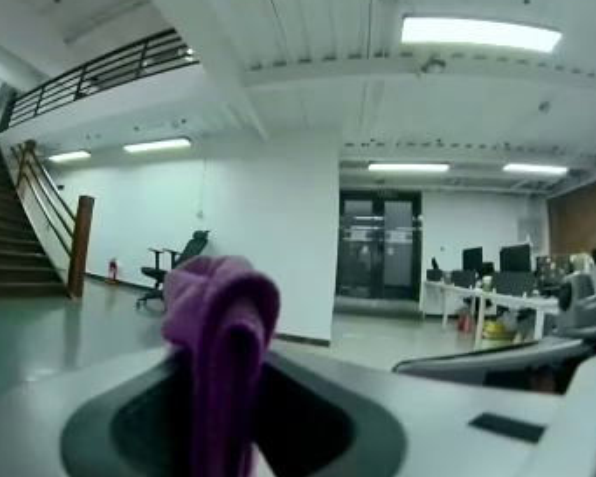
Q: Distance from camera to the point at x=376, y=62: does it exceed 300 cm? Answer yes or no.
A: No
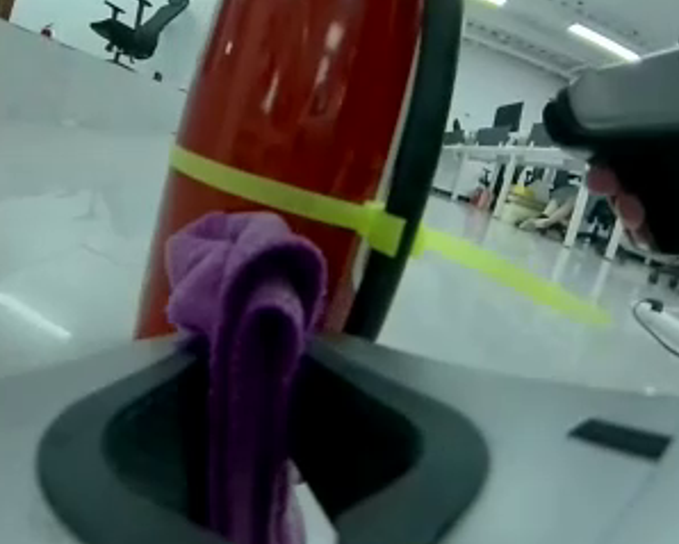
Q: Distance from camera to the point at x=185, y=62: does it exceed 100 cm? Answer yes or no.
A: Yes
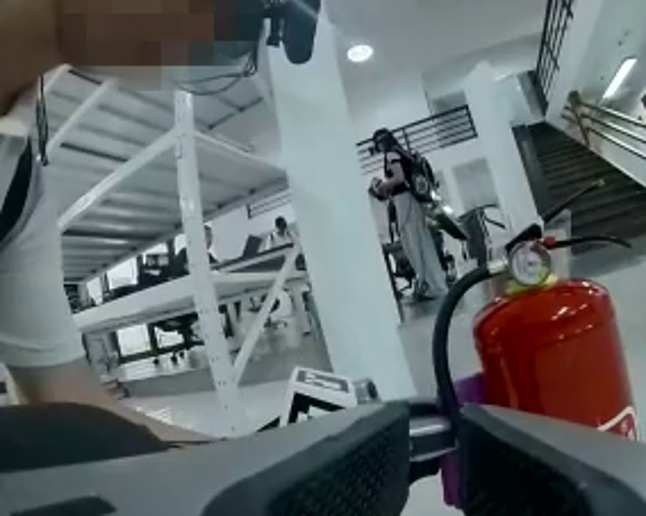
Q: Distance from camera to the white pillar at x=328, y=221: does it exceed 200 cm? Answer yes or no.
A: No
